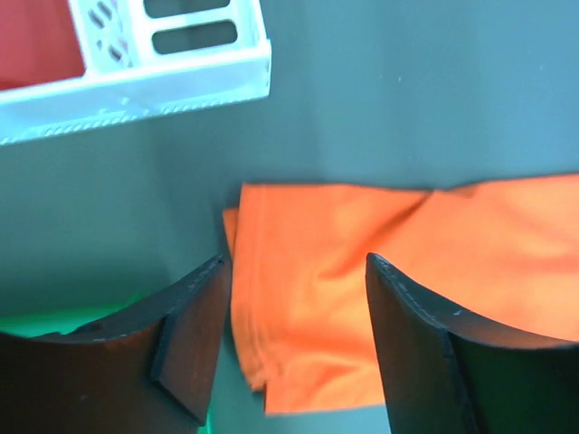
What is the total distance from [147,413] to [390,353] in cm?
6.8

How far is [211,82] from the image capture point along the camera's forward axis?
19.7 cm

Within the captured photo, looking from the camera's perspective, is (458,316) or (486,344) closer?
(486,344)

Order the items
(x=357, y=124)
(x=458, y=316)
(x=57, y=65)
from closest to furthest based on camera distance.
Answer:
(x=458, y=316)
(x=57, y=65)
(x=357, y=124)

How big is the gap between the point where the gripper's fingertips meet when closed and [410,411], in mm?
74

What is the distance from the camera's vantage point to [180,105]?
235 millimetres

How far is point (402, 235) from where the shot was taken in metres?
0.270

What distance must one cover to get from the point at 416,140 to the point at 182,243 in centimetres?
19.1

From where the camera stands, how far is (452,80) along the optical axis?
0.261 meters

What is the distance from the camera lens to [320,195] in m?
0.262

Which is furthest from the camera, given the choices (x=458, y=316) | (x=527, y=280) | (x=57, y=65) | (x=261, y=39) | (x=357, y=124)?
(x=527, y=280)

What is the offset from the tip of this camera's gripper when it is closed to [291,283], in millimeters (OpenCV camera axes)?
(-3, 31, 118)

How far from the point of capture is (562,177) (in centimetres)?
27.6

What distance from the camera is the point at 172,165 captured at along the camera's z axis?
253mm

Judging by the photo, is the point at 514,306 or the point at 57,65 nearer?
the point at 57,65

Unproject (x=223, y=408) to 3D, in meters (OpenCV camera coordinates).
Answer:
(-0.057, 0.151, 0.278)

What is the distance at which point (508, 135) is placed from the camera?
270mm

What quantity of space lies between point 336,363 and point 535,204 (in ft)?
0.654

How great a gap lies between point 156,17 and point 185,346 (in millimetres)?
236

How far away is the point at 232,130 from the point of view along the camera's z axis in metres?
0.253

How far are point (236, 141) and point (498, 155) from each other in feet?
0.656

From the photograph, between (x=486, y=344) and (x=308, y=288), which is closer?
(x=486, y=344)

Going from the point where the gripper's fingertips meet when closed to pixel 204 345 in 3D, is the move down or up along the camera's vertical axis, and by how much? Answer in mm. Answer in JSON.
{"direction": "down", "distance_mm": 20}

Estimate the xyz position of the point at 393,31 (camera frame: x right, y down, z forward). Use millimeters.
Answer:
(72, -135, 253)

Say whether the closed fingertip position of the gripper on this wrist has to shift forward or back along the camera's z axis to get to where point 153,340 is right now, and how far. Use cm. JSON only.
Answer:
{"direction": "back", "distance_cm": 7.8}

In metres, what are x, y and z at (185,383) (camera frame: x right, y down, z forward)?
(-0.028, 0.043, 0.091)

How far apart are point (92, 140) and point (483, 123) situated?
287mm
